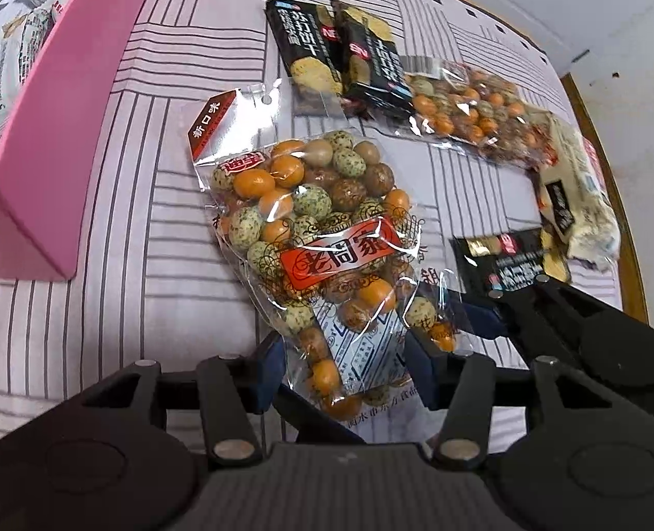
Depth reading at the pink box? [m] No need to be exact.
0.10
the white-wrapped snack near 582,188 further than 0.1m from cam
Yes.
